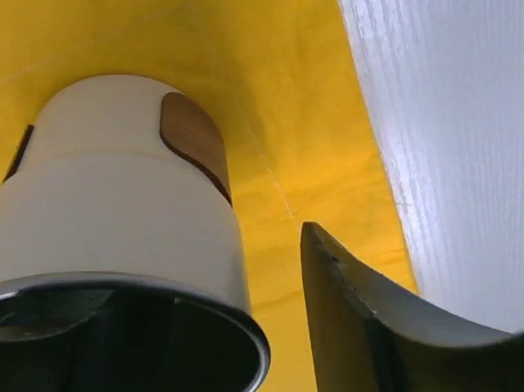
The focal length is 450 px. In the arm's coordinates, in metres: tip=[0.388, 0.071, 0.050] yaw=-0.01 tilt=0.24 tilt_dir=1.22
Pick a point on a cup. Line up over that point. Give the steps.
Cup: pixel (112, 186)
Spot straight below the gripper: (238, 228)
Error right in the image: about -0.030 m
Error up in the image: about 0.039 m
Image right, in the arm's axes = (cos(yaw), sin(yaw)) = (cos(-0.01), sin(-0.01)) = (1.000, -0.010)
Image up, in the arm's axes = (-sin(yaw), cos(yaw)) = (0.010, 1.000)
Move = error right * image right + error up * image up = -0.030 * (1.000, -0.010) + 0.039 * (0.010, 1.000) = (-0.030, 0.039) m
Target = tip + move = (0.388, 0.071) + (-0.030, 0.039) = (0.358, 0.110) m
Length of the move = sqrt((-0.030)^2 + 0.039^2) = 0.049 m
Lined up to begin with (within 0.02 m)? 0.049 >= 0.02, so no
